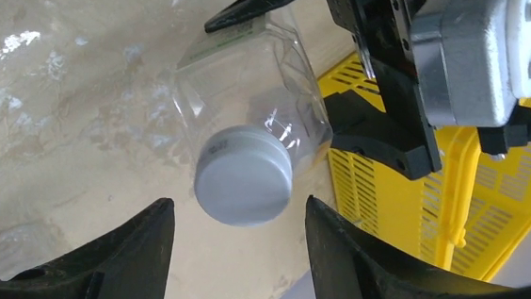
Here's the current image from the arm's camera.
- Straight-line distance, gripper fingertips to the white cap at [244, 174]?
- Something like 0.5 inches.
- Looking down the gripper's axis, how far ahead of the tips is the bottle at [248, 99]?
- That'd be 2.4 inches.
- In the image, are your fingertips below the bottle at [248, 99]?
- Yes.
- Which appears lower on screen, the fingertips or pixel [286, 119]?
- In the camera image, the fingertips appear lower than pixel [286, 119].
